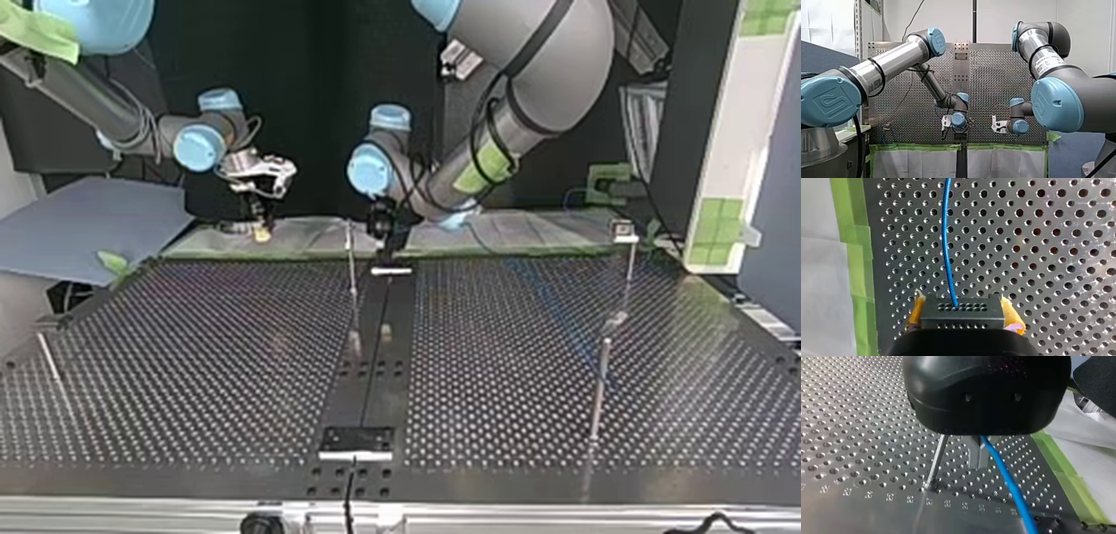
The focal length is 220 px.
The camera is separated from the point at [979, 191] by 250 mm.
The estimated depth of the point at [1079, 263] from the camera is 247 mm.
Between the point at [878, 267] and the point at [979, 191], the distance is 174 mm.
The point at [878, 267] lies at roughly 317 mm from the camera.
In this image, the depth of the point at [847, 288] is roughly 345 mm.
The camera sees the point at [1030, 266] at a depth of 267 mm.
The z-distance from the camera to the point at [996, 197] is 247 mm.
